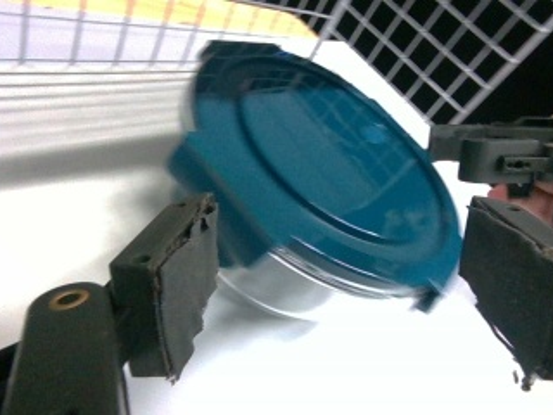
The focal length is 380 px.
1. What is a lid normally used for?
A lid is normally used to cover a container and protect its contents.
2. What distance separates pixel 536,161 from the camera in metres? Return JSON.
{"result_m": 0.190}
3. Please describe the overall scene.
A round container with a glossy teal lid is tilted on a white surface, between two dark gripper fingers. White wire mesh extends along the top of the view, with a yellow area behind it at the upper left and a dark area at the upper right. Part of a hand appears to be visible at the right edge.
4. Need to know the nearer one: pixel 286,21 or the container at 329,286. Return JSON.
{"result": "container at 329,286"}
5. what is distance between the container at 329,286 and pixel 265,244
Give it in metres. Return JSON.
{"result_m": 0.029}
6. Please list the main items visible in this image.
Lidded container, wire mesh, gripper fingers, white surface
